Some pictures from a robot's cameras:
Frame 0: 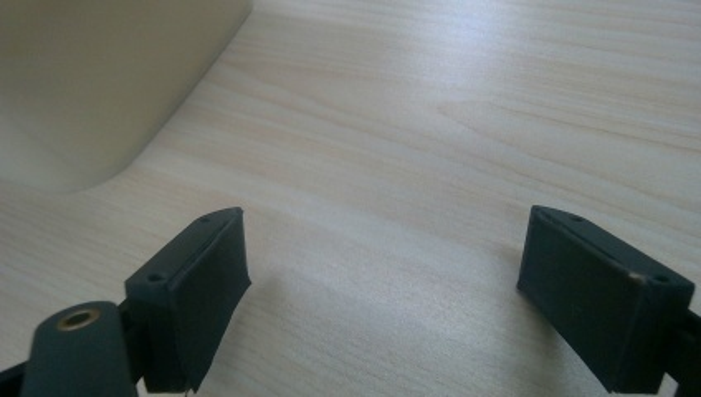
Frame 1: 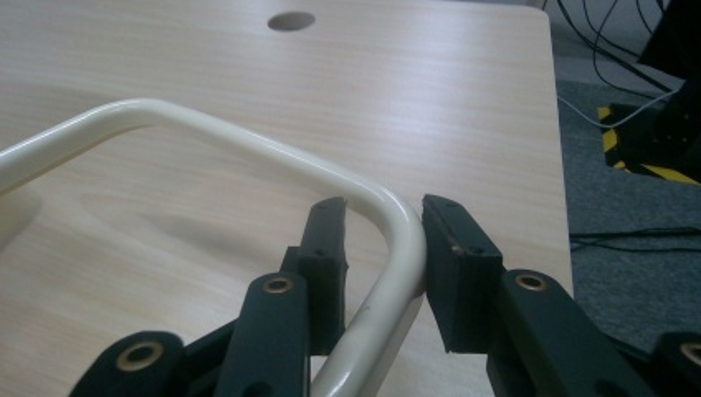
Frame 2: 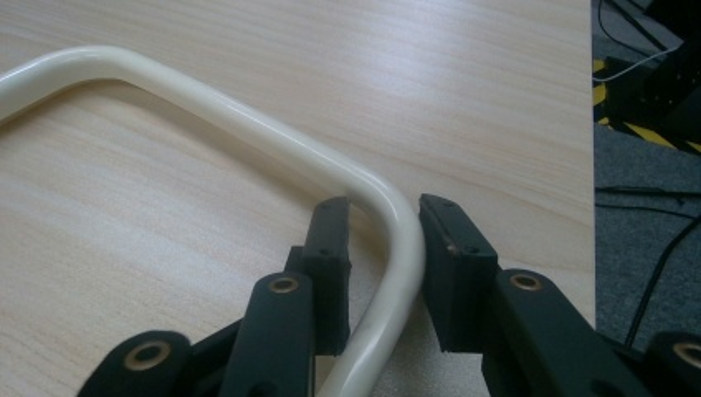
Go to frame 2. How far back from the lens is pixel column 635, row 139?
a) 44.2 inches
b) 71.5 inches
a)
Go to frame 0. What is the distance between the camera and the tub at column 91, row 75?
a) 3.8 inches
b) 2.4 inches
a)
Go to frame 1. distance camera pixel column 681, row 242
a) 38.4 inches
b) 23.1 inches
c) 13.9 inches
a)
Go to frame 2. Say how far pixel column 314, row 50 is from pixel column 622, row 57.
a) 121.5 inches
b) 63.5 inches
b)
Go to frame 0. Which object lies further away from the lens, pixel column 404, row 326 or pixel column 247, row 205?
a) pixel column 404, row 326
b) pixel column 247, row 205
b)
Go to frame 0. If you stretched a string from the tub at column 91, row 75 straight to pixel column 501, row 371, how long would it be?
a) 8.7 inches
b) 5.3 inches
b)
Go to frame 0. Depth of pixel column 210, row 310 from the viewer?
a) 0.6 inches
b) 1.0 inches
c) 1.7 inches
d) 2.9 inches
d)
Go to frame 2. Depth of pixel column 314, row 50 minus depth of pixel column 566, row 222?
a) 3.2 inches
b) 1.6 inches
b)
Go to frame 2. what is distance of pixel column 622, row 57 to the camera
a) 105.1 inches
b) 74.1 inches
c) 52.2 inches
c)
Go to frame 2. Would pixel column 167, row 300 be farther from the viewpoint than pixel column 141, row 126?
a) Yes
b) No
b)
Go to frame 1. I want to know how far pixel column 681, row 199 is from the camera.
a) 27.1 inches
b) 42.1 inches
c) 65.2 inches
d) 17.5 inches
b)
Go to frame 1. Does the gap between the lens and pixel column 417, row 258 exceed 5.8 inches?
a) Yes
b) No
b)
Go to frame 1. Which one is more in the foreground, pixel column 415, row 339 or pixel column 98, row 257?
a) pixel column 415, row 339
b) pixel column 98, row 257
a)
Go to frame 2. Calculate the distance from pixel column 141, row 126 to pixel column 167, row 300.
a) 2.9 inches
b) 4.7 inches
a)
